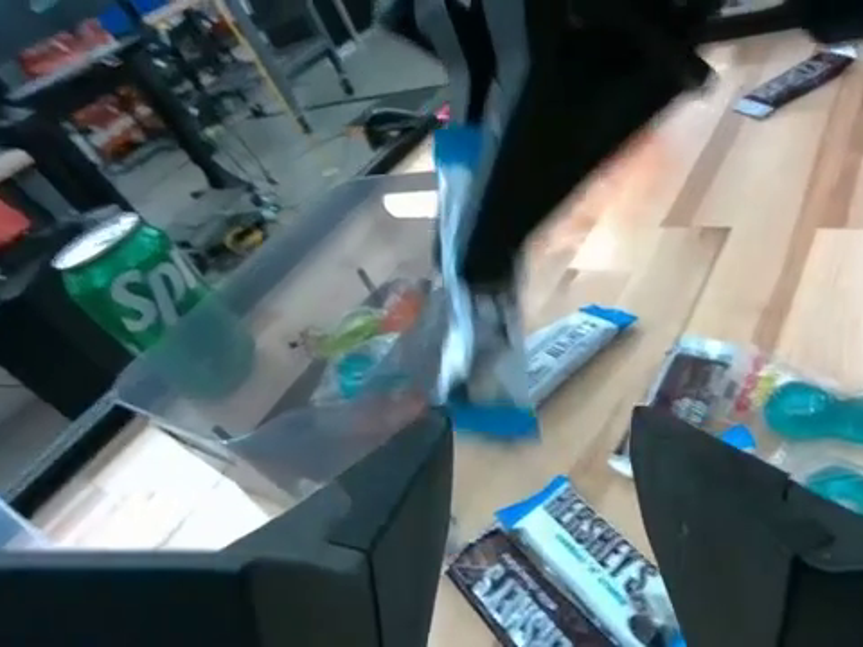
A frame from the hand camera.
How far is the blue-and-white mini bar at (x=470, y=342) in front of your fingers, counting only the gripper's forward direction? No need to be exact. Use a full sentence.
The axial distance from the jaws to the blue-and-white mini bar at (x=470, y=342) is 5 centimetres.
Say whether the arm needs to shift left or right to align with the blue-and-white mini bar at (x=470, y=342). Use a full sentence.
Relative to the end effector, the blue-and-white mini bar at (x=470, y=342) falls on the left.
